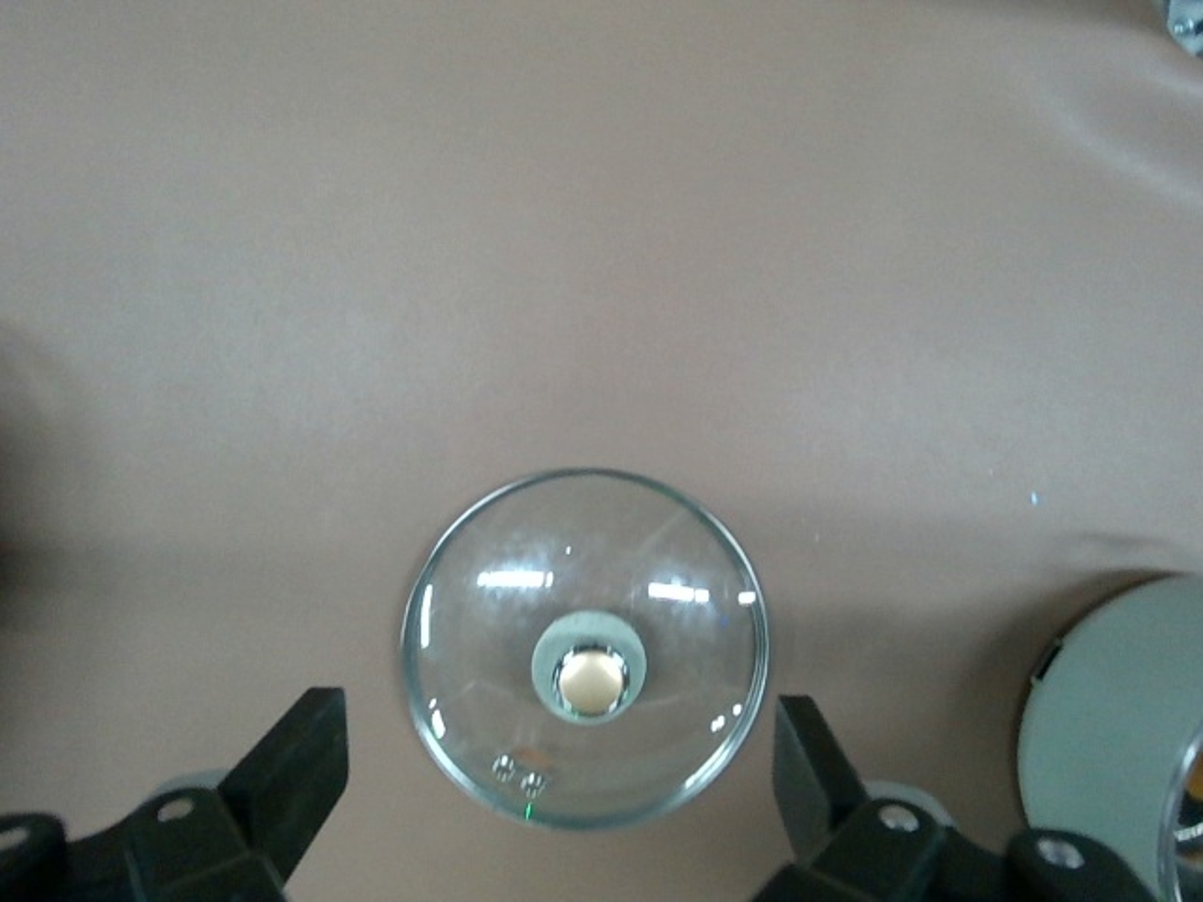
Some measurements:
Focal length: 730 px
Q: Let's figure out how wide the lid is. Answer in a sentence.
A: The lid has a width of 24.2 cm.
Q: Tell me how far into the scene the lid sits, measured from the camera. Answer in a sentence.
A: The estimated depth of the lid from the camera is 47.9 cm.
